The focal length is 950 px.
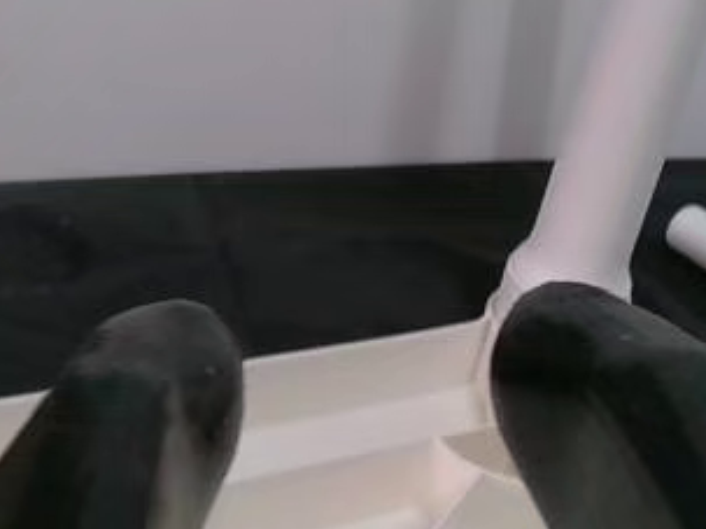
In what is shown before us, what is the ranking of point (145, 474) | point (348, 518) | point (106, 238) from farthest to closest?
point (106, 238) → point (348, 518) → point (145, 474)

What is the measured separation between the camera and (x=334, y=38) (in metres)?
0.445

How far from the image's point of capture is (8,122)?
0.405 meters

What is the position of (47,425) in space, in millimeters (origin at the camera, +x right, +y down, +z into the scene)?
(-23, 12, 71)

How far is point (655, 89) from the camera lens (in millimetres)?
313

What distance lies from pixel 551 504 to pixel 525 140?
443 millimetres

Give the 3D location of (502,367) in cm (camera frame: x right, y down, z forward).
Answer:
(1.5, 1.0, 9.7)

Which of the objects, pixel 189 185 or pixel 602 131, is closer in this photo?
pixel 602 131

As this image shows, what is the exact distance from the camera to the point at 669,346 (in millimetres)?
82

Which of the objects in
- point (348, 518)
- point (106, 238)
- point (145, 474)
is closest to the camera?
point (145, 474)

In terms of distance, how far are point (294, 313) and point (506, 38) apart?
0.619ft

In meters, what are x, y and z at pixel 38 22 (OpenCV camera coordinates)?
(-0.133, -0.102, 0.391)

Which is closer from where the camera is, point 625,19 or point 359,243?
point 625,19

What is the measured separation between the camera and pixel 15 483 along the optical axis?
0.065 meters

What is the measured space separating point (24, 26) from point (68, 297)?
0.383 feet

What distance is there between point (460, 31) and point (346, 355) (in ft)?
0.684

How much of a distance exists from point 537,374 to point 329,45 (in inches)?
14.74

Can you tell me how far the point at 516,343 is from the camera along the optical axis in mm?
95

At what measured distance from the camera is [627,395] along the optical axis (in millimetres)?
75

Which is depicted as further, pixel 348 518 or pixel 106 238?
pixel 106 238

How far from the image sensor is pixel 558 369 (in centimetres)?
8.6

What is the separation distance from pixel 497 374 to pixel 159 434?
41mm

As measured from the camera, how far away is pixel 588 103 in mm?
332
